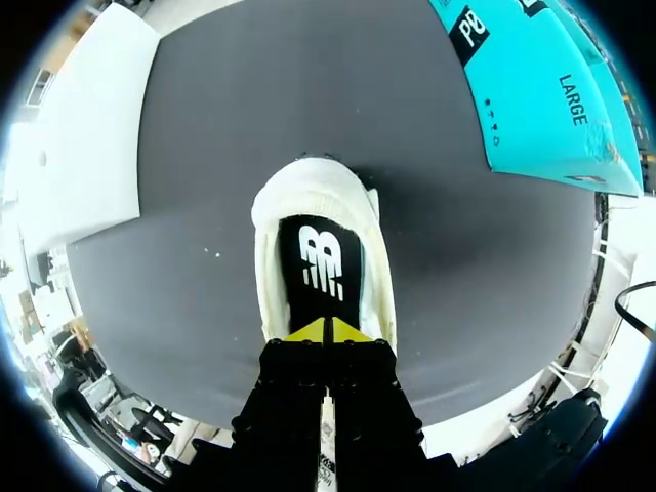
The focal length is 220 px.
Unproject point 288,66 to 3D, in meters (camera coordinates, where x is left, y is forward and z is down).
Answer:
(0.040, 0.163, -0.176)

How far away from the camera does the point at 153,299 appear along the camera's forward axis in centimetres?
21.0

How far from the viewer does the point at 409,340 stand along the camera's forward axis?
209mm

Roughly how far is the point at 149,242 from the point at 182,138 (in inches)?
5.06

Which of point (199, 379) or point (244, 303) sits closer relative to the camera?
point (244, 303)

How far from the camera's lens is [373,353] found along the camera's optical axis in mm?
83

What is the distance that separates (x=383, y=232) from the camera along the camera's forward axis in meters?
0.190

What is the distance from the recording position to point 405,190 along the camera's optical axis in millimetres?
183

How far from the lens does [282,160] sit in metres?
0.181

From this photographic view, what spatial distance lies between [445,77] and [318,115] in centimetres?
15.1

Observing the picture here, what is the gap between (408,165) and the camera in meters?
0.179

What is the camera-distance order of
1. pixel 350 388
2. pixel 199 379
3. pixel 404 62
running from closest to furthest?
pixel 350 388 → pixel 404 62 → pixel 199 379

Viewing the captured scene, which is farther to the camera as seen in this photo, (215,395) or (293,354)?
(215,395)

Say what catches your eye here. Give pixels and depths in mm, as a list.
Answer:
- black insole (321, 268): 155 mm
- shoe (268, 278): 119 mm

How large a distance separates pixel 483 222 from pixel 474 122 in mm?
109

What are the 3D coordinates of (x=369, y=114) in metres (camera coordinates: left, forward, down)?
(-0.037, 0.172, -0.116)

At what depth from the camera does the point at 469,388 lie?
0.228m

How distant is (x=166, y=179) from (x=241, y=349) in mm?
210
